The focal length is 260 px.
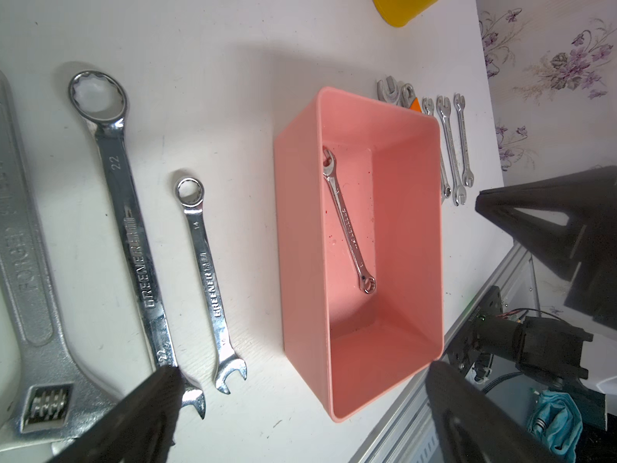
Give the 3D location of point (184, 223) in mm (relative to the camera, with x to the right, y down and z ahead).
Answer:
(-100, -6, 207)

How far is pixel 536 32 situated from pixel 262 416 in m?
0.791

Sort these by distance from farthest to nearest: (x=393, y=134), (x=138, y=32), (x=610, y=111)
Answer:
(x=610, y=111), (x=393, y=134), (x=138, y=32)

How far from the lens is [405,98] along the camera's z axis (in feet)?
1.194

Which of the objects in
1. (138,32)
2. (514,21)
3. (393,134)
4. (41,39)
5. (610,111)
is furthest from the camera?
(514,21)

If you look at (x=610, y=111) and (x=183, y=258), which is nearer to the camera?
(x=183, y=258)

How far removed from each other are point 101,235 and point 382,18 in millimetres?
394

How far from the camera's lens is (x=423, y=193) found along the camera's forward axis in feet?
0.899

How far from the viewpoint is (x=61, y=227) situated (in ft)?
0.544

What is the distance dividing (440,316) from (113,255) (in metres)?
0.296

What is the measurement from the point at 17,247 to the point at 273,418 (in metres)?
0.239

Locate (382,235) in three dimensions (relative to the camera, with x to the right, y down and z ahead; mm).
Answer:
(91, 5, 319)

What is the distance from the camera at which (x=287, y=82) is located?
0.256 m

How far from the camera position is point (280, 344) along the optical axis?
0.260m

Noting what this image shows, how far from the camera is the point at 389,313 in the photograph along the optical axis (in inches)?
12.68

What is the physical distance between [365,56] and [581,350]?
48.5 cm

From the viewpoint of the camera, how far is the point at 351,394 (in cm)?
22.0

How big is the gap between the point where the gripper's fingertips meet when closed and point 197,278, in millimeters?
150

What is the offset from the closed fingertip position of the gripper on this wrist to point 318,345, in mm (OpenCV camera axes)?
(8, 32, 103)

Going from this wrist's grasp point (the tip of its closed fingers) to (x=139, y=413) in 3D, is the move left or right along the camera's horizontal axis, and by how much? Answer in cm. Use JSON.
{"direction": "left", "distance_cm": 4.7}

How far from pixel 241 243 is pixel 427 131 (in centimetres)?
21.3

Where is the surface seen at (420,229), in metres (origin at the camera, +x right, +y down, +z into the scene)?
(0.120, -0.002, 0.280)

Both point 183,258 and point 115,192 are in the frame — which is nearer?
point 115,192

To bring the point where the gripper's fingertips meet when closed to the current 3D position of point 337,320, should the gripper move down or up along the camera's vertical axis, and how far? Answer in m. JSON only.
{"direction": "down", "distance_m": 0.046}

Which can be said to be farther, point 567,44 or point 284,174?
point 567,44

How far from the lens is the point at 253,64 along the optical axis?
236mm

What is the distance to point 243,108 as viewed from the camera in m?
0.231
